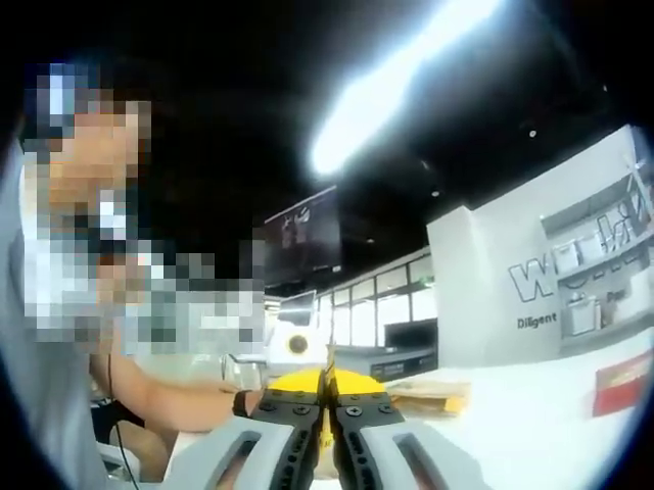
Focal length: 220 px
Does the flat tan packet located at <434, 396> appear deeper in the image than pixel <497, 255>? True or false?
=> False.
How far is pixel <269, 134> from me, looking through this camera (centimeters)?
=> 184.1 centimeters.
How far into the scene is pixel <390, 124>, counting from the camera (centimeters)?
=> 174.3 centimeters.
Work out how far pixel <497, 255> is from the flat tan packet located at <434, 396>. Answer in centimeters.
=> 251.6 centimeters.
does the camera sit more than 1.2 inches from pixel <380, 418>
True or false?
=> True.
